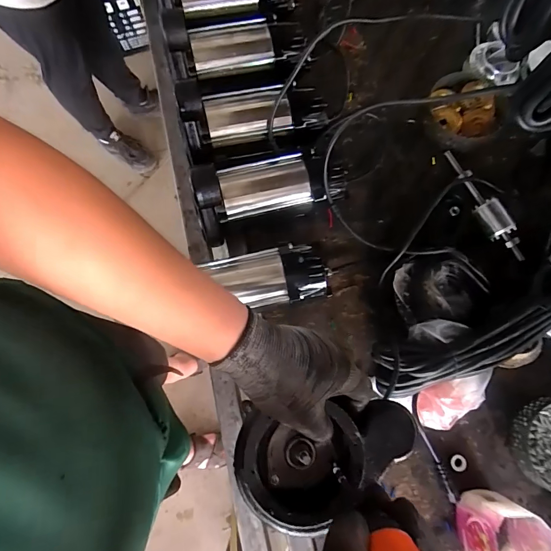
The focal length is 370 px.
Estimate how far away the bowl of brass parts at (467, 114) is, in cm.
66.9
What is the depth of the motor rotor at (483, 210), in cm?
62.0
